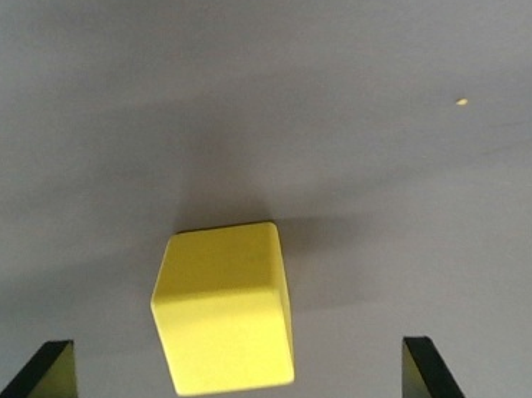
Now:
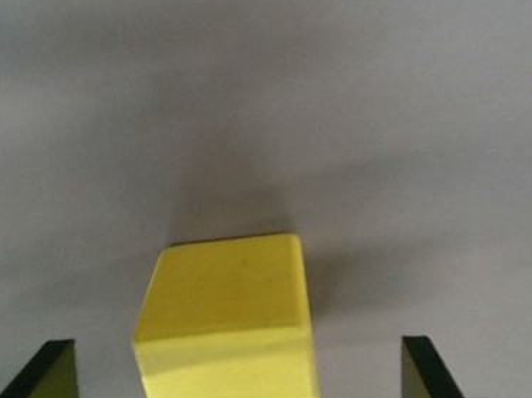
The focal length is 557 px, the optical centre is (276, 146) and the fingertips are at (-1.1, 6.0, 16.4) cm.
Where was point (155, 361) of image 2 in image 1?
[168, 318]
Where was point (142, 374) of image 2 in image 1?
[158, 327]
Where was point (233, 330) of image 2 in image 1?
[225, 295]
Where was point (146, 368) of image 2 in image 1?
[161, 323]
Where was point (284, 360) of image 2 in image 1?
[264, 316]
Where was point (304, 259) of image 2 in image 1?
[280, 242]
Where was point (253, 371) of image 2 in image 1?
[240, 325]
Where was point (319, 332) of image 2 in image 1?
[295, 298]
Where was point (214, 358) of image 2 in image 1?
[212, 316]
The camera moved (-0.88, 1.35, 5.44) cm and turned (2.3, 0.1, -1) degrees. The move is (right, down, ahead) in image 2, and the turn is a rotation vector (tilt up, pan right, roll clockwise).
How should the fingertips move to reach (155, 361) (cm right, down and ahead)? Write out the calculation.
In image 1: (168, 318)
Lens distortion: small
Corrected for the turn = (168, 318) rotated by (-2.3, -0.1, 1) degrees = (162, 341)
Disparity in y = 341 − 361 = -20 px
Pixels from centre = 341 − 146 = 195 px
Depth = (focal length × move down − pixels from centre × move ahead) ÷ disparity = (557 × 1.35 − 195 × 5.44) ÷ (-20) = (751.95 − 1060.8) ÷ (-20) = -308.85 ÷ (-20) = 15.4 cm
Right of the camera = (x − centre x) × depth ÷ focal length = (155 − 276) × 15.4 ÷ 557 = -3.3 cm
Down from the camera = (y − centre y) × depth ÷ focal length = (361 − 146) × 15.4 ÷ 557 = 5.9 cm
Offset = (right, down, depth) − fingertips = (-3.3, 5.9, 15.4) − (-1.1, 6.0, 16.4) = (-2.2, -0.1, -1.0) cm
Between the fingers? maybe
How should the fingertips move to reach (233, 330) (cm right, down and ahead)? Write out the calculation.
In image 1: (225, 295)
Lens distortion: small
Corrected for the turn = (225, 295) rotated by (-2.3, -0.1, 1) degrees = (221, 318)
Disparity in x = 221 − 233 = -12 px
Pixels from centre = 221 − 276 = -55 px
Depth = (focal length × move right − pixels from centre × move ahead) ÷ disparity = (557 × (-0.88) − (-55) × 5.44) ÷ (-12) = (-490.16 − (-299.2)) ÷ (-12) = -190.96 ÷ (-12) = 15.9 cm
Right of the camera = (x − centre x) × depth ÷ focal length = (233 − 276) × 15.9 ÷ 557 = -1.2 cm
Down from the camera = (y − centre y) × depth ÷ focal length = (330 − 146) × 15.9 ÷ 557 = 5.3 cm
Offset = (right, down, depth) − fingertips = (-1.2, 5.3, 15.9) − (-1.1, 6.0, 16.4) = (-0.1, -0.7, -0.5) cm
Between the fingers? yes
